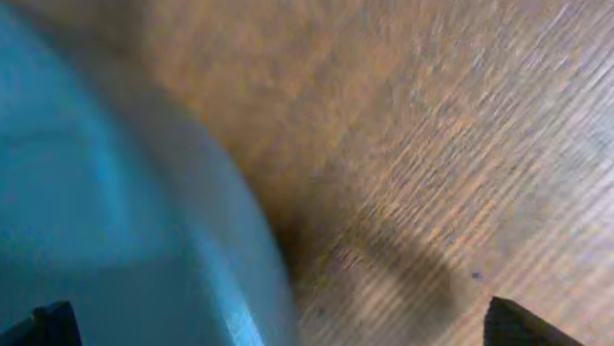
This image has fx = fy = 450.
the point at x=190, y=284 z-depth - 12.4 centimeters
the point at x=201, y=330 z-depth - 12.6 centimeters
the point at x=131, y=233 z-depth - 12.4 centimeters
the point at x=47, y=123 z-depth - 12.1 centimeters
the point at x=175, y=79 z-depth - 11.9 centimeters
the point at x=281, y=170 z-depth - 11.8 centimeters
